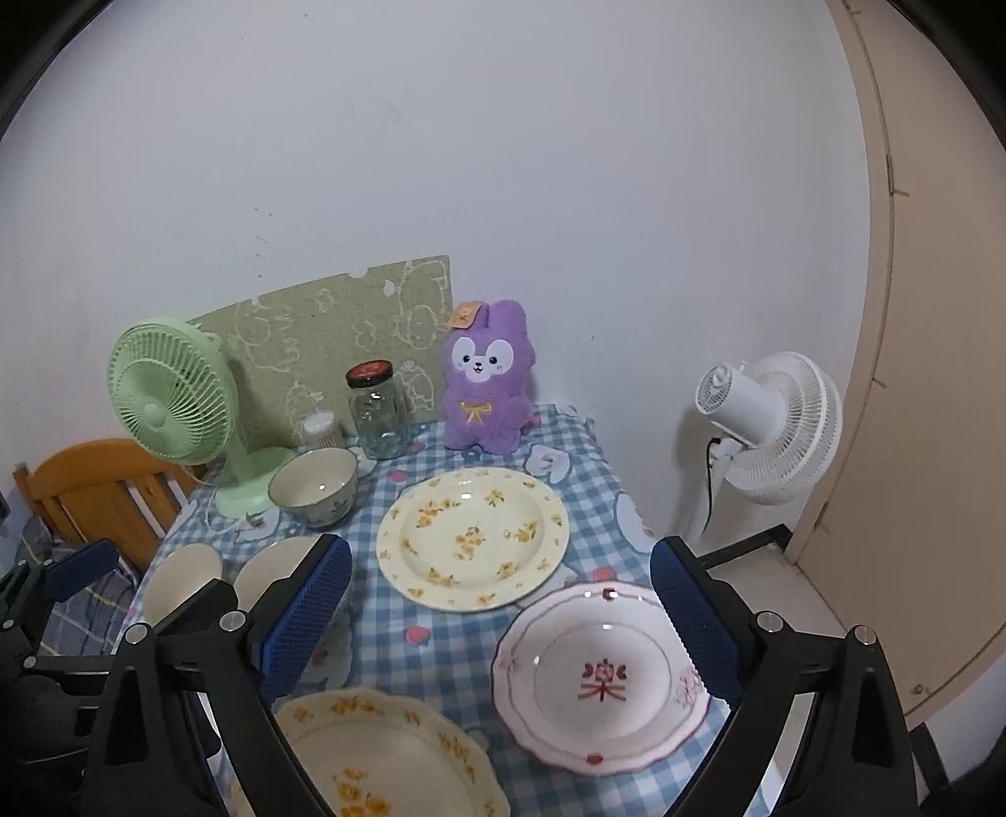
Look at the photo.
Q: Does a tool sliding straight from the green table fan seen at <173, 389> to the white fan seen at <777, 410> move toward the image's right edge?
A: Yes.
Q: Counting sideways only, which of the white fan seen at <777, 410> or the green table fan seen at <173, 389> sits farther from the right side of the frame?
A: The green table fan.
